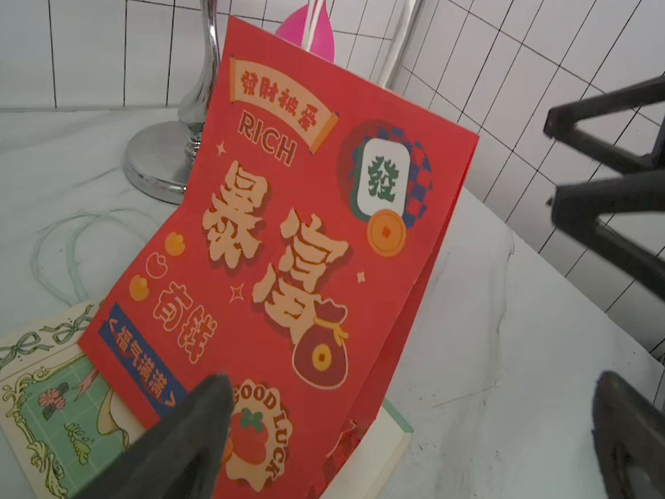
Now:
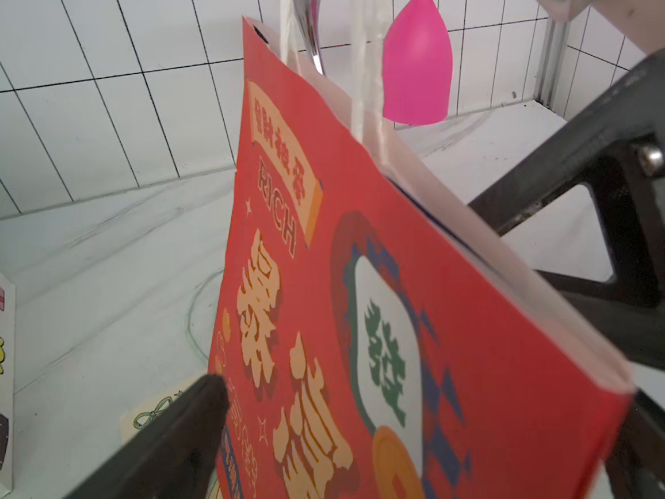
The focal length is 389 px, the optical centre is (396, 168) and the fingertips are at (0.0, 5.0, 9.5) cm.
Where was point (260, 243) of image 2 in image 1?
[239, 169]
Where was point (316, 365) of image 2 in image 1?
[312, 218]
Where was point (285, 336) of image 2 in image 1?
[274, 219]
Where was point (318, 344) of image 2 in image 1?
[317, 205]
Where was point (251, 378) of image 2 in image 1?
[222, 266]
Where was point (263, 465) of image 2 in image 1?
[231, 317]
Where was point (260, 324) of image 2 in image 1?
[239, 224]
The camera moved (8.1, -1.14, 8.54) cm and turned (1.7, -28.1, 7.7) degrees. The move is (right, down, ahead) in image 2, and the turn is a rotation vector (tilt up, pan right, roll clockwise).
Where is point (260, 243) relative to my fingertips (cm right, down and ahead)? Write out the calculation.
Same point in image 1: (239, 169)
Lens distortion: small
Corrected for the turn = (239, 169) rotated by (-1.7, 28.1, -7.7) degrees = (439, 187)
Disparity in x = 439 − 260 = 179 px
Pixels from centre = 439 − 396 = 43 px
Depth = (focal length × move right − pixels from centre × move ahead) / disparity = (389 × 8.1 − 43 × 8.54) / 179 = (3150.9 − 367.22) / 179 = 2783.68 / 179 = 15.6 cm
Right of the camera ≈ -5.4 cm
Down from the camera ≈ 2.8 cm
From the fingertips = (right, down, depth) − fingertips = (-5.4, 2.8, 15.6) − (0.0, 5.0, 9.5) = (-5.4, -2.2, 6.1) cm
Between the fingers? no
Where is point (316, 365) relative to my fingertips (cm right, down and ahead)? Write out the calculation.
Same point in image 1: (312, 218)
Lens distortion: small
Corrected for the turn = (312, 218) rotated by (-1.7, 28.1, -7.7) degrees = (515, 229)
Disparity in x = 515 − 316 = 199 px
Pixels from centre = 515 − 396 = 119 px
Depth = (focal length × move right − pixels from centre × move ahead) / disparity = (389 × 8.1 − 119 × 8.54) / 199 = (3150.9 − 1016.26) / 199 = 2134.64 / 199 = 10.7 cm
Right of the camera ≈ -2.2 cm
Down from the camera ≈ 5.1 cm
From the fingertips = (right, down, depth) − fingertips = (-2.2, 5.1, 10.7) − (0.0, 5.0, 9.5) = (-2.2, 0.1, 1.2) cm
Between the fingers? maybe
